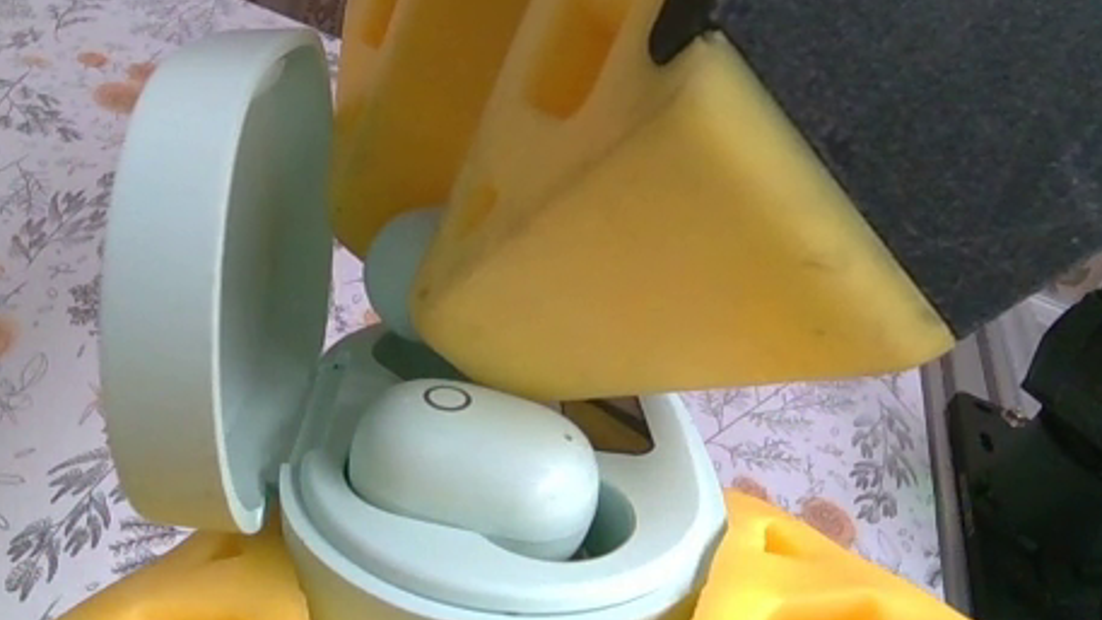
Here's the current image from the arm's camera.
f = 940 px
Q: The lid: which way does the earbud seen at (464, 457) have to move to get there, right or left?
A: left
Q: Does the width of the earbud exceed 1 inch? Answer yes or no.
A: No.
Q: Is the lid down or up from the earbud, going by the image?
A: up
